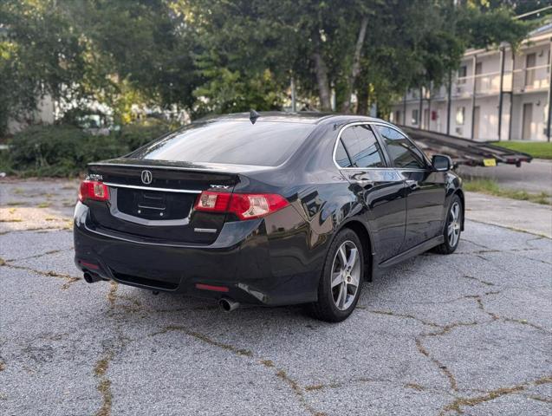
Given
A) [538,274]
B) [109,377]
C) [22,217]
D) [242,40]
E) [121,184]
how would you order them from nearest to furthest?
[109,377] → [121,184] → [538,274] → [22,217] → [242,40]

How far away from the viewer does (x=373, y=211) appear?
4.46 m

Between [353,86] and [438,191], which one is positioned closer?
[438,191]

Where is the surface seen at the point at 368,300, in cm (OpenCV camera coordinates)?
(77, 77, 473)

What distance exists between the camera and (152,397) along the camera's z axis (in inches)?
119

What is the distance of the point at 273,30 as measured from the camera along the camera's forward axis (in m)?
16.6

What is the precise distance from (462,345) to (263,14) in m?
15.1

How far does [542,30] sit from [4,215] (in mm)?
33051

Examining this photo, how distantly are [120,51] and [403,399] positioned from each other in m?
17.6

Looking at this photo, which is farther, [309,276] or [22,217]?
[22,217]

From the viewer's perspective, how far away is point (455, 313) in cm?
445

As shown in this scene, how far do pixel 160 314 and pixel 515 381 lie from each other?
8.16 feet

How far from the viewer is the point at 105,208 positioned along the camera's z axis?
398 centimetres

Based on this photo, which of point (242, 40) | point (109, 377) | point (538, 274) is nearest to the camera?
point (109, 377)

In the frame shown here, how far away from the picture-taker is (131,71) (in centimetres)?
1914

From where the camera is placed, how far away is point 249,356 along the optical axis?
3572 mm

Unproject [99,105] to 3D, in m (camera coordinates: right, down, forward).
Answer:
(-5.23, -3.04, 16.80)

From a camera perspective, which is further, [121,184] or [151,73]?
[151,73]

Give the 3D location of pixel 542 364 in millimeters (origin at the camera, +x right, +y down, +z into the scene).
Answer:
(1667, 980, 3559)

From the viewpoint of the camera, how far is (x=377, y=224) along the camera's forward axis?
179 inches

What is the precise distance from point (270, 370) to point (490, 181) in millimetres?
11369

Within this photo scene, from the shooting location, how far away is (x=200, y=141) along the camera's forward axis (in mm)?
4508

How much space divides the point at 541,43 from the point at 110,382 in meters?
37.4
